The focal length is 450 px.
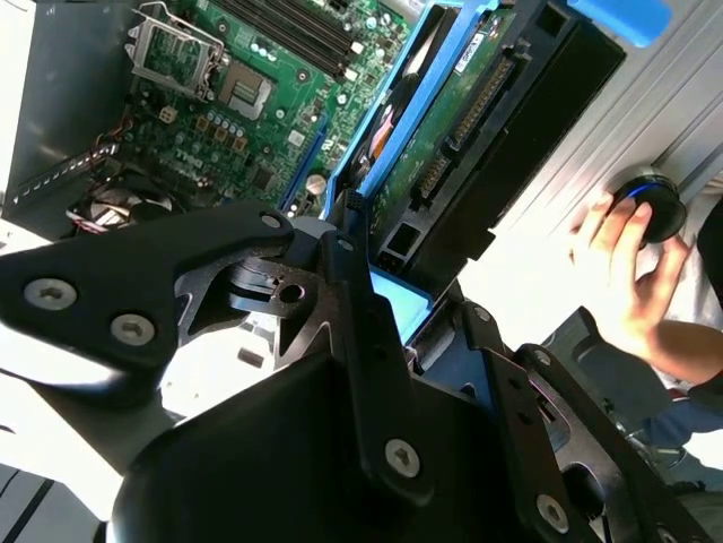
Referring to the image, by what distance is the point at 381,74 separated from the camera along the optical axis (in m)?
0.381

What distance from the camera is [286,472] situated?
6.3 cm

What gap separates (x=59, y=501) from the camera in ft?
3.638

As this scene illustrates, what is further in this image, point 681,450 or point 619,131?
point 681,450

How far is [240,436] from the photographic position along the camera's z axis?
6.4cm

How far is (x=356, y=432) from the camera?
0.066 metres

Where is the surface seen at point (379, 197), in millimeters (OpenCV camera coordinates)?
(6, -24, 152)

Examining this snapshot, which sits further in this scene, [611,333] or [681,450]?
[681,450]

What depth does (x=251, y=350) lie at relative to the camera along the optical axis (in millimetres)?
398

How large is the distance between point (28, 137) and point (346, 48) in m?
0.241

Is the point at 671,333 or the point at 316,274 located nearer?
the point at 316,274

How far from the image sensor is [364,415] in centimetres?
6.9

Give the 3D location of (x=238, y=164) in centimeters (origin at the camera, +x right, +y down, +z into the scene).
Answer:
(-11.6, -10.0, 42.7)

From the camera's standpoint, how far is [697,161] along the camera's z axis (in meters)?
0.427

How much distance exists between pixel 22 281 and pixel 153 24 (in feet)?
1.184

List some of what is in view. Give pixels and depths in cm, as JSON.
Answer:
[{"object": "disk", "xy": [446, 148], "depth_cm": 12.0}]

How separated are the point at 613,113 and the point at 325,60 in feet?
0.881

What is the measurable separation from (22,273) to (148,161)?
1.324ft
